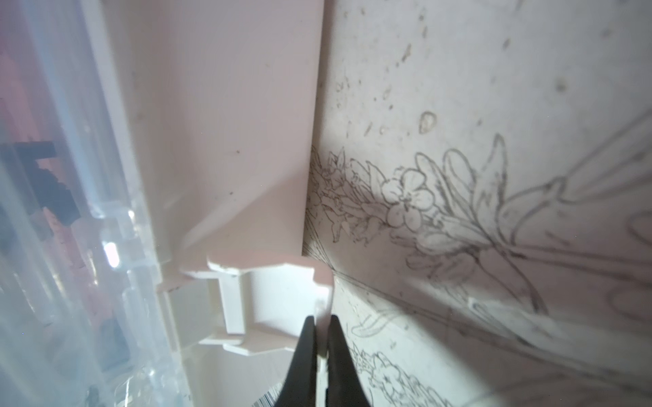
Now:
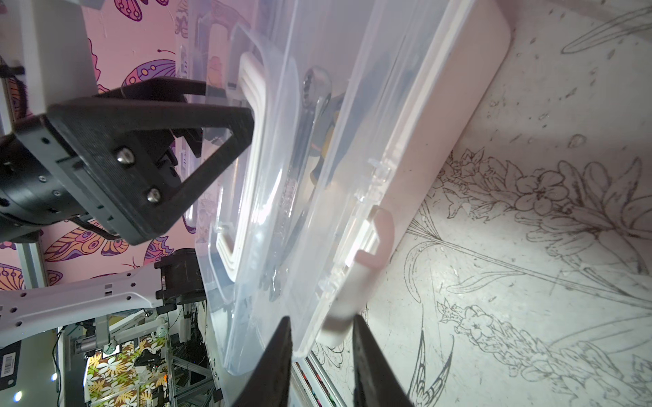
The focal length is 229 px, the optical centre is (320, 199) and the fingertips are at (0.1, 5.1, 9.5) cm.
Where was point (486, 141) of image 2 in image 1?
[344, 139]
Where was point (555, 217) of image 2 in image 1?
[428, 234]
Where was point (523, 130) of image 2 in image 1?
[373, 117]
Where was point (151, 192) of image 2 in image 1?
out of view
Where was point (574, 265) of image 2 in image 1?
[461, 300]
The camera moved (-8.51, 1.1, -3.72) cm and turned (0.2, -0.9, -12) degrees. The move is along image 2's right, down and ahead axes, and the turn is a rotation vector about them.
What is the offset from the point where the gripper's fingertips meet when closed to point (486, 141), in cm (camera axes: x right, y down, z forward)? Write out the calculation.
Same point in image 1: (344, 139)
Lens distortion: small
Corrected for the turn = (344, 139) rotated by (-0.2, 0.9, 12) degrees = (359, 146)
Disparity in x = 359 − 486 = -127 px
Pixels from centre = 359 − 320 = 39 px
Depth = (focal length × move right − pixels from centre × move ahead) ÷ disparity = (229 × (-8.51) − 39 × (-3.72)) ÷ (-127) = (-1948.79 − (-145.08)) ÷ (-127) = -1803.71 ÷ (-127) = 14.2 cm
Right of the camera ≈ 10.3 cm
Down from the camera ≈ -3.3 cm
Offset = (right, down, depth) − fingertips = (10.3, -3.3, 14.2) − (0.1, 5.1, 9.5) = (10.2, -8.4, 4.7) cm
If I closed now, would that point be between the fingertips? no
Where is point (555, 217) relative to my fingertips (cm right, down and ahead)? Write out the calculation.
Same point in image 1: (428, 234)
Lens distortion: small
Corrected for the turn = (428, 234) rotated by (-0.2, 0.9, 12) degrees = (423, 257)
Disparity in x = 423 − 555 = -132 px
Pixels from centre = 423 − 320 = 103 px
Depth = (focal length × move right − pixels from centre × move ahead) ÷ disparity = (229 × (-8.51) − 103 × (-3.72)) ÷ (-132) = (-1948.79 − (-383.16)) ÷ (-132) = -1565.63 ÷ (-132) = 11.9 cm
Right of the camera = (x − centre x) × depth ÷ focal length = (555 − 320) × 11.9 ÷ 229 = 12.2 cm
Down from the camera = (y − centre y) × depth ÷ focal length = (217 − 199) × 11.9 ÷ 229 = 0.9 cm
Offset = (right, down, depth) − fingertips = (12.2, 0.9, 11.9) − (0.1, 5.1, 9.5) = (12.1, -4.2, 2.4) cm
If I closed now, would that point be between the fingertips? no
